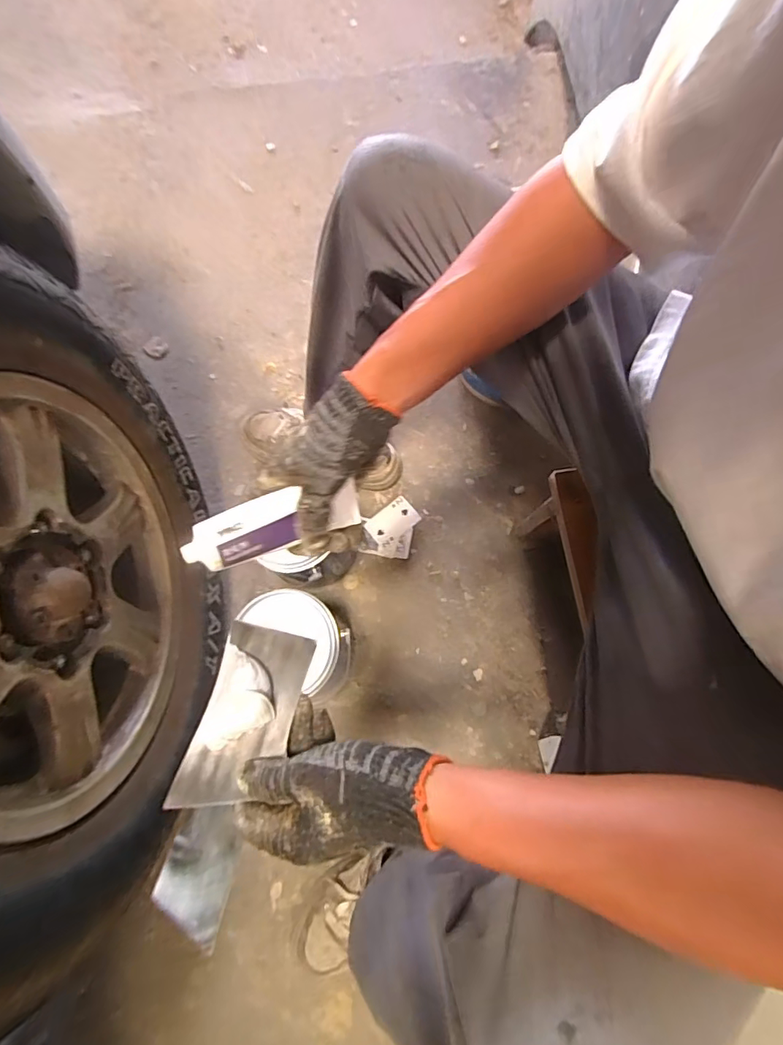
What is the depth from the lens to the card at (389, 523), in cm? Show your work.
Edges: (398, 496), (398, 557)
True span parallel to the image plane ≈ 10.6 cm
Apparent span = 557 − 496 = 61 px
Focal length ≈ 490 px
Distance from the camera = focal length × true span ÷ apparent span = 490 × 10.6 ÷ 61 = 85.1 cm
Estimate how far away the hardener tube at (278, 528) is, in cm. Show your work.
Edges: (182, 553), (357, 494)
True span parallel to the image plane ≈ 14.4 cm
Apparent span = √((357 − 182)² + (553 − 494)²) = 185 px
Distance from the camera = focal length × true span ÷ apparent span = 490 × 14.4 ÷ 185 = 38.1 cm
